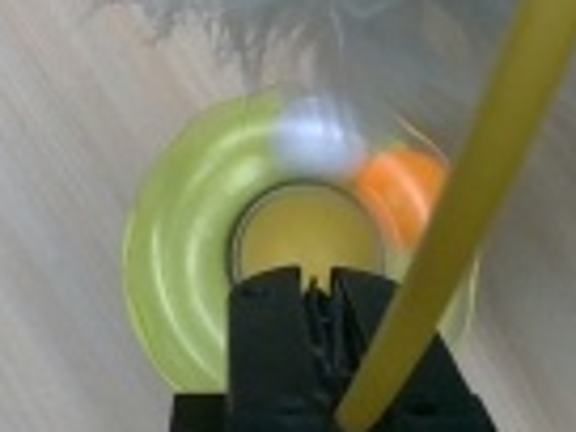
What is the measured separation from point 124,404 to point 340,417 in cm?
26.0

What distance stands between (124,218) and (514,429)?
16.2 cm

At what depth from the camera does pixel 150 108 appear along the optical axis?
1.087 ft

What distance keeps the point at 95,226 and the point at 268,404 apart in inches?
10.06

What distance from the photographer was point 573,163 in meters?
0.335

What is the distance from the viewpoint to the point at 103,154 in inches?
13.04

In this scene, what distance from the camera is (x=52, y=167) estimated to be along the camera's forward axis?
0.331 meters

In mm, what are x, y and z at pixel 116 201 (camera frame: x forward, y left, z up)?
(332, 62, 5)

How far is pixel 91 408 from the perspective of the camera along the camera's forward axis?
13.09 inches

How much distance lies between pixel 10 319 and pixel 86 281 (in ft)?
0.104

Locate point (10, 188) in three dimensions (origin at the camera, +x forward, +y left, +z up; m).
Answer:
(0.330, 0.101, 0.010)

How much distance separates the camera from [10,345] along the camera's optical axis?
33.1cm

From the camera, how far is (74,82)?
33.0cm

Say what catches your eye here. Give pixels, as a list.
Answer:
- yellow wand [523, 78]

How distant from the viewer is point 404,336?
0.254 ft
